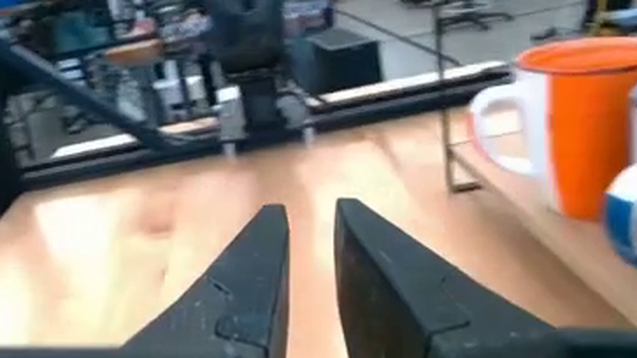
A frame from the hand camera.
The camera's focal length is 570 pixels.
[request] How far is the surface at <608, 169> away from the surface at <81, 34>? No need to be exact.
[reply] 89 in
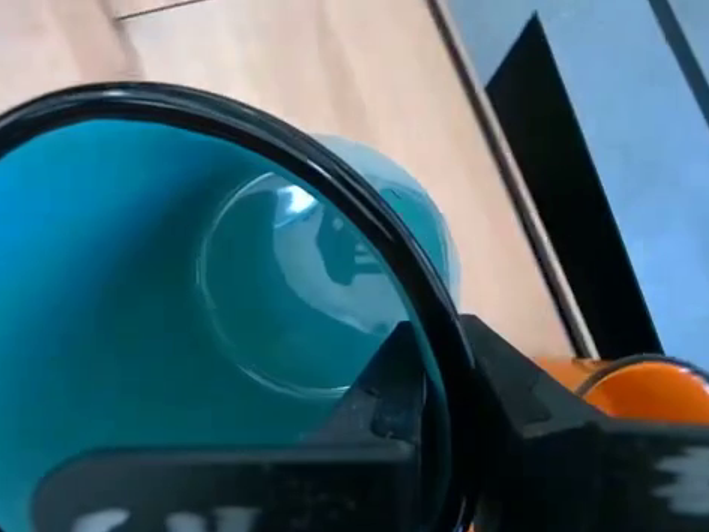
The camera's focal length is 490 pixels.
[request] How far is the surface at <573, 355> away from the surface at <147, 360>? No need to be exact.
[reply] 11 in
